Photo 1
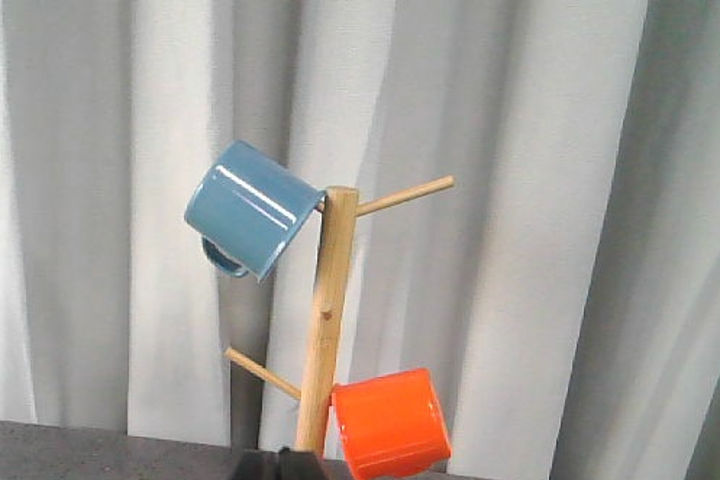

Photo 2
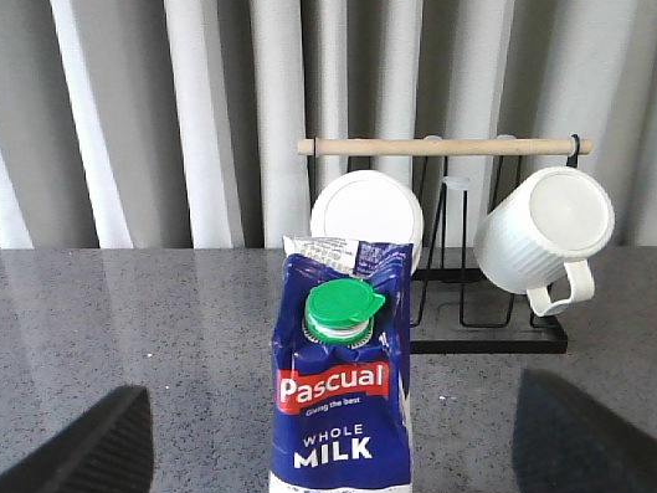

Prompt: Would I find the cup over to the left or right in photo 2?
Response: Right

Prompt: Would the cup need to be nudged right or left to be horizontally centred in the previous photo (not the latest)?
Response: Right

